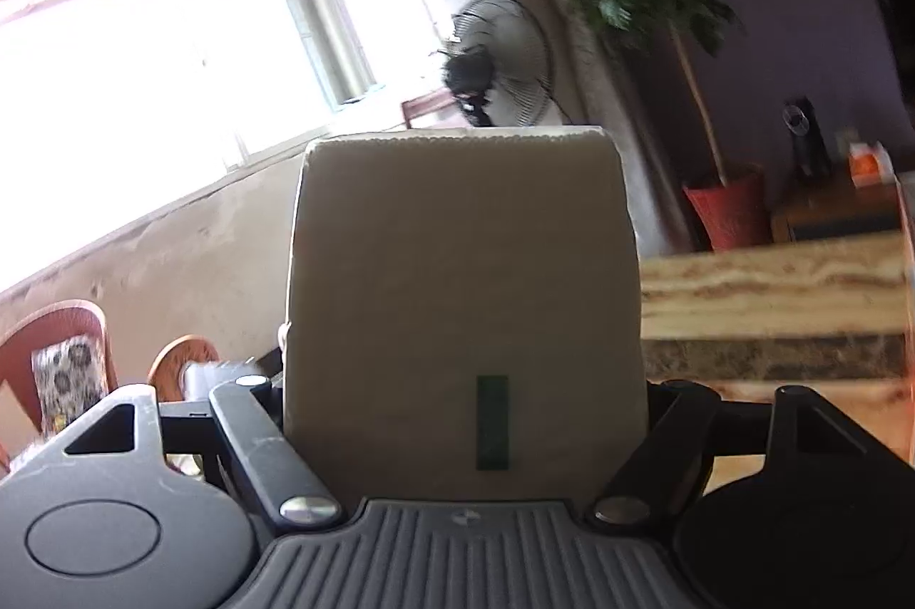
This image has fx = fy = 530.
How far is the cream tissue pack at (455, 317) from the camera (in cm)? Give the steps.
Actual span: about 6.2 cm
Edge pixels: (287, 321), (640, 314)
Apparent span = sqrt((640 - 287)^2 + (321 - 314)^2) = 353 px
Depth = focal length * actual span / apparent span = 530 * 6.2 / 353 = 9.3 cm
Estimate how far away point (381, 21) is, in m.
2.689
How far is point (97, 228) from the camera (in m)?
2.002
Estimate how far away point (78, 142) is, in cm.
196.5
